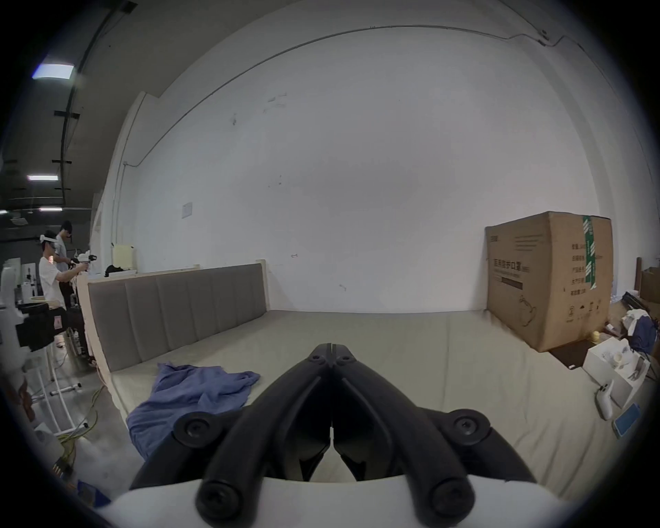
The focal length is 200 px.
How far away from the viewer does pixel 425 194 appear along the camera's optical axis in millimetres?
1042

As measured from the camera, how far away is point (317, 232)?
1.284 metres

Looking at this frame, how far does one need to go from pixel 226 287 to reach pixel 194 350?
16.88 inches

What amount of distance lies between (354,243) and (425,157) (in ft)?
2.376

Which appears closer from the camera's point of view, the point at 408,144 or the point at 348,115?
the point at 408,144

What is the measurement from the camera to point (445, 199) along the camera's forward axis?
3.295 feet

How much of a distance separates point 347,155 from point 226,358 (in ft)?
4.374

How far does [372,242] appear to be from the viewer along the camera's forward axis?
1.172 m

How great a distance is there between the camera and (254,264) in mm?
1326

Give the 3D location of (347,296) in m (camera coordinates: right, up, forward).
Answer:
(0.113, -0.207, 1.244)

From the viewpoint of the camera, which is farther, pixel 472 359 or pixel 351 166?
pixel 351 166

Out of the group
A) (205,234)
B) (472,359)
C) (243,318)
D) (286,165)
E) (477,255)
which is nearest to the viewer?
(472,359)

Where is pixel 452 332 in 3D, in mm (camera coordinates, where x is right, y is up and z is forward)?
(547, -306, 730)

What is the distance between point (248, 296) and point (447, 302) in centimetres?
126.6

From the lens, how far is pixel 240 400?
0.413 meters

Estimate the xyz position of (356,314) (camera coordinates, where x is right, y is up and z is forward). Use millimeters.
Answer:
(168, -310, 1172)

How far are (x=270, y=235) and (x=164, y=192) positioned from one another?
2053mm

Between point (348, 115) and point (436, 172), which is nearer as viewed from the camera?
point (436, 172)

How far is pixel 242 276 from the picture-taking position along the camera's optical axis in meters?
1.184

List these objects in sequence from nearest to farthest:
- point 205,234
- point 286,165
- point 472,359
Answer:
point 472,359 → point 286,165 → point 205,234

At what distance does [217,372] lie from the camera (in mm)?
519

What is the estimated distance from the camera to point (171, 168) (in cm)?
186.6

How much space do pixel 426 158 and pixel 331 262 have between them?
0.914m
